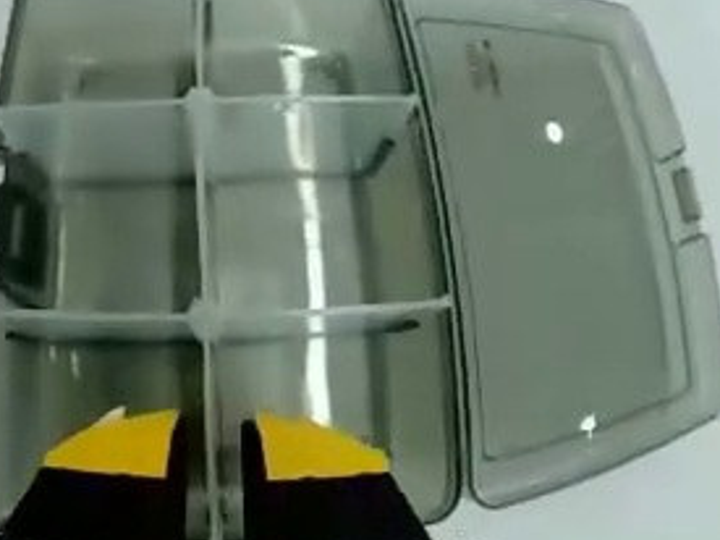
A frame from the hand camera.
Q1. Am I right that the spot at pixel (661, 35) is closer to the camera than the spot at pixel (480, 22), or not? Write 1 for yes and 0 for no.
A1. 0

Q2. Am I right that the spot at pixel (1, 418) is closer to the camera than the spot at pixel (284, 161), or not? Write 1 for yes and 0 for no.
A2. 1

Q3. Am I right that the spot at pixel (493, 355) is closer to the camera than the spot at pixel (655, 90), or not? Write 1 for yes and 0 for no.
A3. 1

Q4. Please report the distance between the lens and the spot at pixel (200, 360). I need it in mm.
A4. 160

